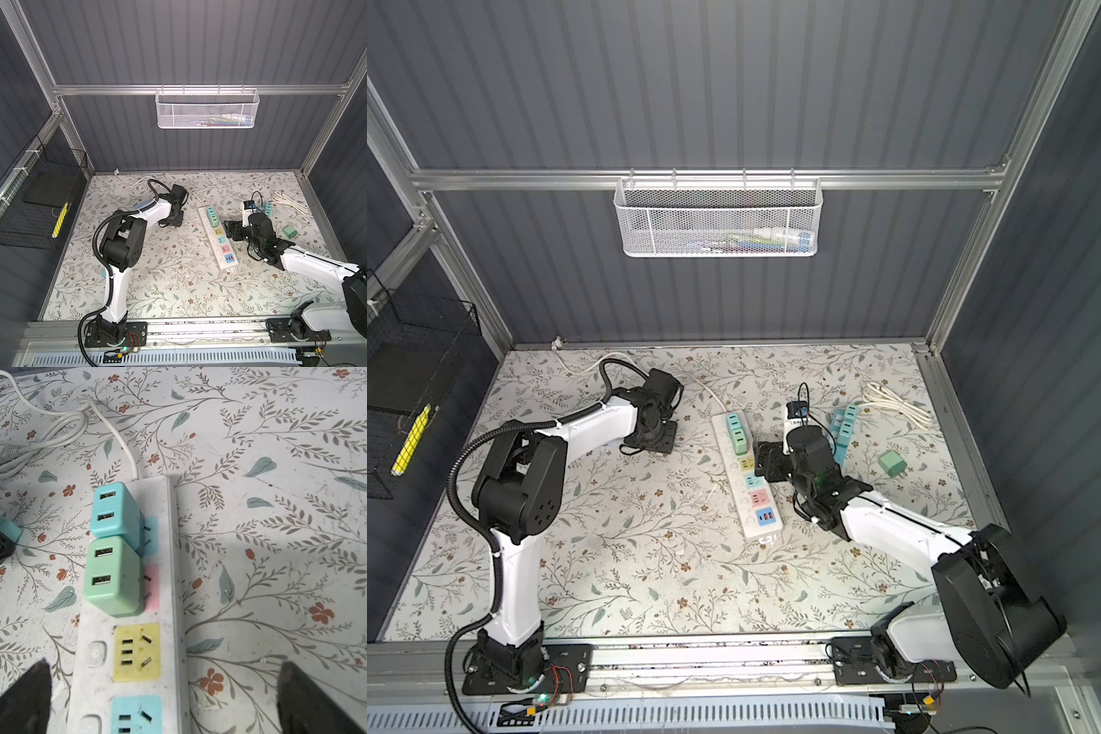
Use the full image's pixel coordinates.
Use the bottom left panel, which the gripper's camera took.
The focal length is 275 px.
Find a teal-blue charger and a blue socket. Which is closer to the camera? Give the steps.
Teal-blue charger: at (113, 512), depth: about 19.3 cm
Blue socket: at (134, 730), depth: about 16.7 cm
Depths: 16.7 < 19.3
Answer: blue socket
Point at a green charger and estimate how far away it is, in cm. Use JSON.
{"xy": [112, 578], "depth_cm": 16.9}
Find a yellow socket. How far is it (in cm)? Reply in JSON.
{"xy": [137, 651], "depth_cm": 18.9}
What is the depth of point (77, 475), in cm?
33.8
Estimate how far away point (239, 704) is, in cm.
18.4
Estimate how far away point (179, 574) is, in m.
0.227
